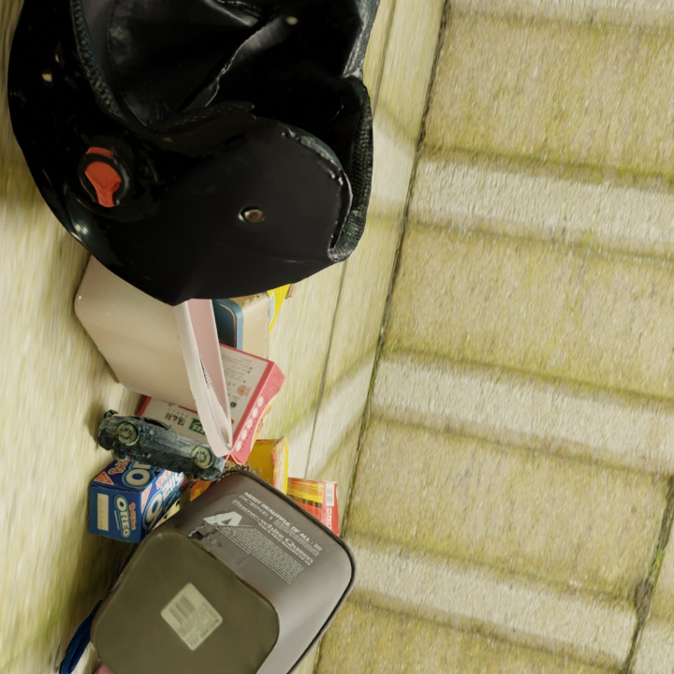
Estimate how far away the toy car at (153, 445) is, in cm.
78.7
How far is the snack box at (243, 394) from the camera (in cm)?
87.0
